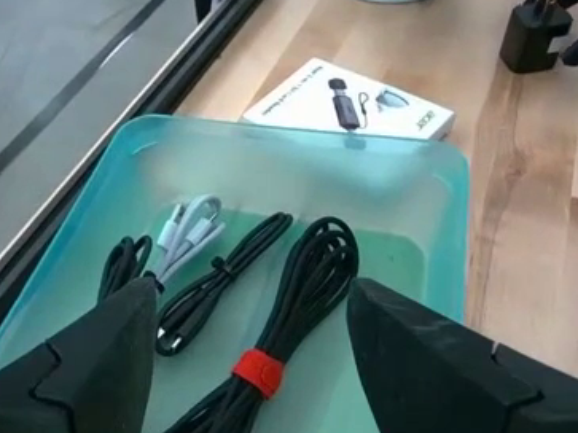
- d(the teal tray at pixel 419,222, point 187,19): 2232 mm
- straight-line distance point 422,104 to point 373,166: 104 mm
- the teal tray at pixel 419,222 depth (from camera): 315 mm
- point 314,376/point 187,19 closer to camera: point 314,376
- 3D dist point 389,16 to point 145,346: 459 mm
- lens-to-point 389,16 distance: 484 mm
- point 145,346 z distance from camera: 89 mm
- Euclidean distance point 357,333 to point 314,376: 175 mm
